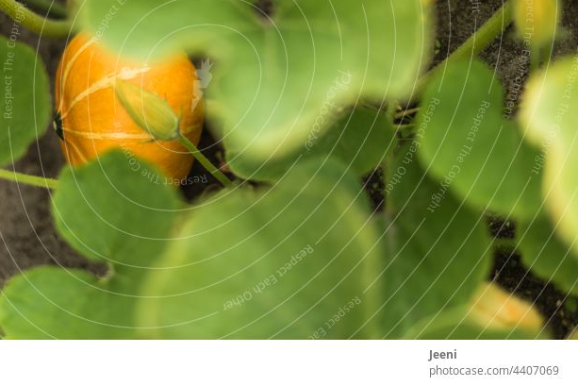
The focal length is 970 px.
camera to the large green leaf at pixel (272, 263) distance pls About 85.6 centimetres.
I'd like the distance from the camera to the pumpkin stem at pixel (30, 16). About 100.1 centimetres.
